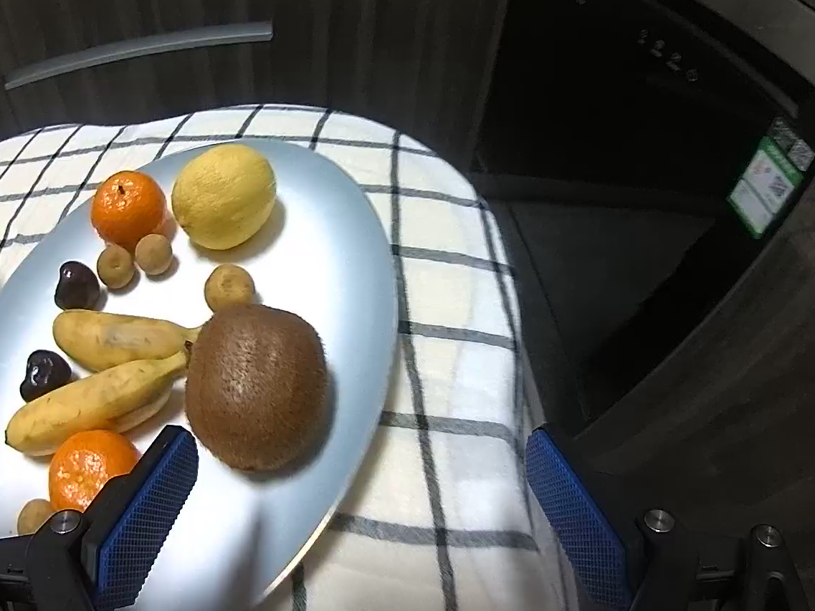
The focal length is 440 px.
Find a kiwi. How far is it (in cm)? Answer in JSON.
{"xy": [256, 372], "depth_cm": 14.9}
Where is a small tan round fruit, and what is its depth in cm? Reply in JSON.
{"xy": [229, 285], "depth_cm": 20.4}
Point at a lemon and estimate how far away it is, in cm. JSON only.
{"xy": [224, 191], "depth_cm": 21.2}
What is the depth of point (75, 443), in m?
0.142
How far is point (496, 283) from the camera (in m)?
0.247
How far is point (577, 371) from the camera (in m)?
0.518
